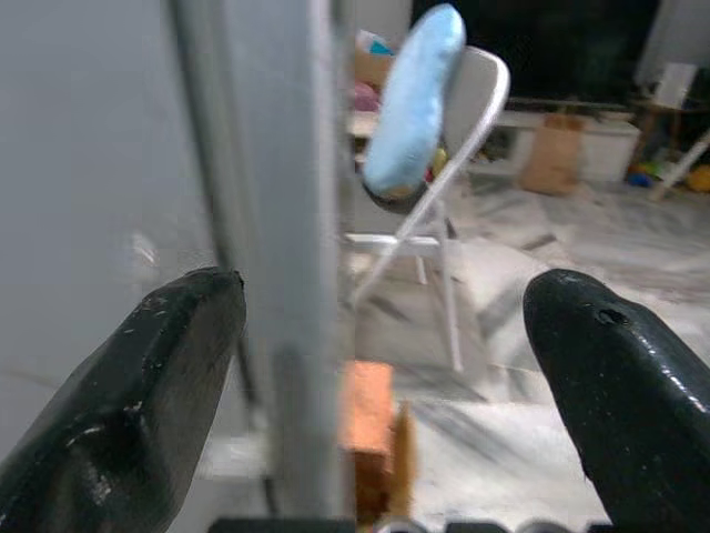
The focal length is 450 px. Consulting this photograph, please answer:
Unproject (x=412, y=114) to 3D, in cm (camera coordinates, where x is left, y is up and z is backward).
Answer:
(-12.2, 34.0, -102.7)

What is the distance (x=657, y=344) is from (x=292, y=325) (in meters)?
0.139

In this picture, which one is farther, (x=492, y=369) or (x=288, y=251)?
(x=492, y=369)

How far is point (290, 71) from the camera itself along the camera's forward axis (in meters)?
0.129

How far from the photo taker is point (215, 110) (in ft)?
0.437

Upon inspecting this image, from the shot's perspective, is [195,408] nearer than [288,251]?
Yes

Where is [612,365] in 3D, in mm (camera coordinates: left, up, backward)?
(-40, -16, -71)

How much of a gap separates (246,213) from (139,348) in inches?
3.61

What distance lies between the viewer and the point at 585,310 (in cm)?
8.0

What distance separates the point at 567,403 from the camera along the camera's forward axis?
0.084 meters

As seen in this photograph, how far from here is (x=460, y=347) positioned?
1292 millimetres

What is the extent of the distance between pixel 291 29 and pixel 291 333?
0.114 m

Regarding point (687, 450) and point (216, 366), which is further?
point (216, 366)

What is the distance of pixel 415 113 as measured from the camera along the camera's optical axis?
102.0 cm

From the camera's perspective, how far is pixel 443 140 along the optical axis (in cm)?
100.2

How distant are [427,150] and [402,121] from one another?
10.6 cm

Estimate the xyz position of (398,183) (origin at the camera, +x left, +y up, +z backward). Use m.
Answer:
(-0.093, 0.187, -1.048)

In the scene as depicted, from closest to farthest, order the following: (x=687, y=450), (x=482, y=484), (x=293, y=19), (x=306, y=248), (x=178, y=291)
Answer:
(x=687, y=450)
(x=178, y=291)
(x=293, y=19)
(x=306, y=248)
(x=482, y=484)

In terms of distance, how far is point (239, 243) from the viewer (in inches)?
6.27

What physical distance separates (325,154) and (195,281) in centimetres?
7.5

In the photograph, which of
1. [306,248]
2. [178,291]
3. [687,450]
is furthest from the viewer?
[306,248]

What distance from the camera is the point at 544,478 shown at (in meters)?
0.969

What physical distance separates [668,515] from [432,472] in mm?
1013
